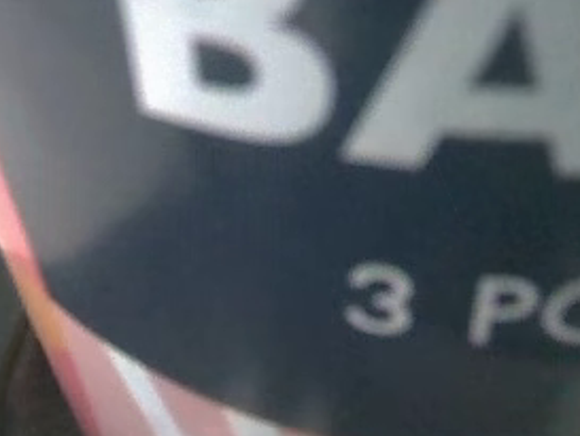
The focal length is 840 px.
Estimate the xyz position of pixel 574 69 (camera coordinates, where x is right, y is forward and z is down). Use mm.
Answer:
(18, 52, -9)

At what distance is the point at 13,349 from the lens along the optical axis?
0.07 metres

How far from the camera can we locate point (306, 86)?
5.6cm

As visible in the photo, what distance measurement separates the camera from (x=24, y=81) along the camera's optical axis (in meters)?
0.07

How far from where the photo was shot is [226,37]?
0.06 meters

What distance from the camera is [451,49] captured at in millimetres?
52

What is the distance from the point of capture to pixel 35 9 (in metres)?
0.06

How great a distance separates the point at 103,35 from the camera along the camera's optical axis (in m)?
0.06

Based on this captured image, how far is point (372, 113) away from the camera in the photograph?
0.184 feet

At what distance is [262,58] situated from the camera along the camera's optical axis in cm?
5.5
